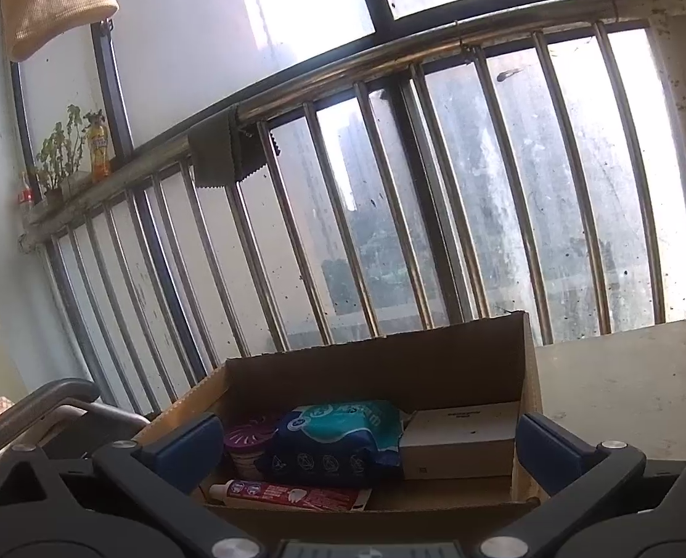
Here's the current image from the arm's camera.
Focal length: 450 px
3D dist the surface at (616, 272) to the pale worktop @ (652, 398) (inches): 22.2
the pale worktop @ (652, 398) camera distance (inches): 13.4
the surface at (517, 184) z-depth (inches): 31.5
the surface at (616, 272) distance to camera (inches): 32.2
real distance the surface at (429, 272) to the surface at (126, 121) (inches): 40.1
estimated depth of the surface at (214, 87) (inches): 43.3
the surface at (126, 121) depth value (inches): 48.9
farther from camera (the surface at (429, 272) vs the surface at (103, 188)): surface at (103, 188)
